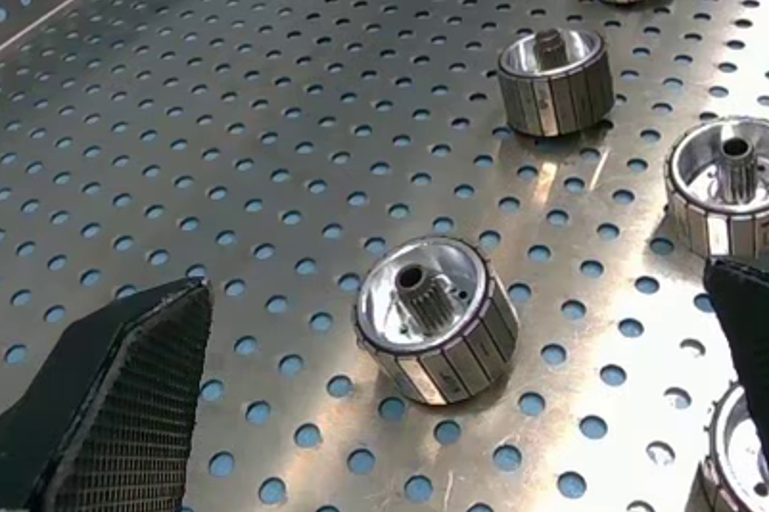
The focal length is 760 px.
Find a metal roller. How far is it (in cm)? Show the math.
Position in the image: (434, 313)
Edges: (386, 258), (491, 383)
Apparent span = √((491 - 386)² + (383 - 258)²) = 163 px
True span ≈ 4.4 cm
Distance from the camera = focal length × true span / apparent span = 760 × 4.4 / 163 = 20.5 cm
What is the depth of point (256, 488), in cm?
19.7
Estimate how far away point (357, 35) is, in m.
0.36
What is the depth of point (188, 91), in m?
0.34
